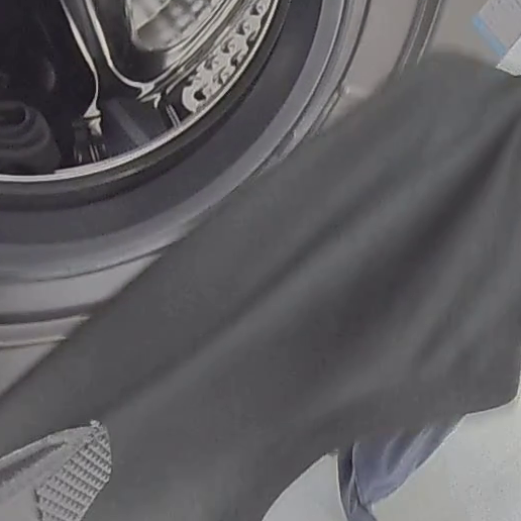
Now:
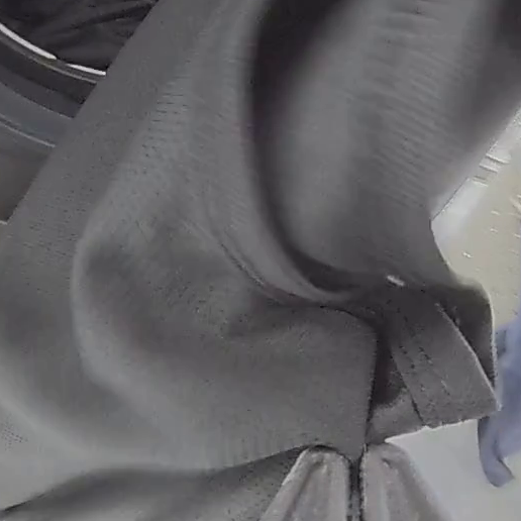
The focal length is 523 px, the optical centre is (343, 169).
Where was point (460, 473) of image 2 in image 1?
[326, 520]
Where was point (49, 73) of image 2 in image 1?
out of view
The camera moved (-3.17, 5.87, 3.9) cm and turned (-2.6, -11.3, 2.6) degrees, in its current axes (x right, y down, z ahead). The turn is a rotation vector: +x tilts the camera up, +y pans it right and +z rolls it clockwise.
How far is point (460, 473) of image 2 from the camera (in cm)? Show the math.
Match in image 1: (326, 520)
Lens distortion: too large to triangulate
Depth ≈ 62.8 cm
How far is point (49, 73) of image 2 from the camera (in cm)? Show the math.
Match in image 1: out of view, so can't triangulate
Depth ≈ 28.4 cm
